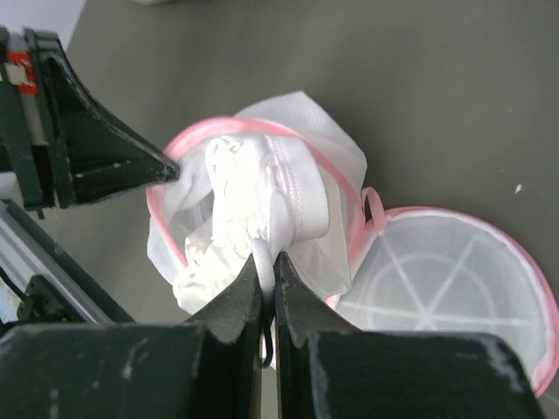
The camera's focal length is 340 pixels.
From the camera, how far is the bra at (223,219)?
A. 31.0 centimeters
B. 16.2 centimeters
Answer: B.
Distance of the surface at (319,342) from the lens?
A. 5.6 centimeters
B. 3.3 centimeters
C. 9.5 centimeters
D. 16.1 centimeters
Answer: B.
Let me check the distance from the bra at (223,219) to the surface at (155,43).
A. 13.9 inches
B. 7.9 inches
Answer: A.
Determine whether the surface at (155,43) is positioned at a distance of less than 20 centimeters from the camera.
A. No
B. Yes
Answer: A.
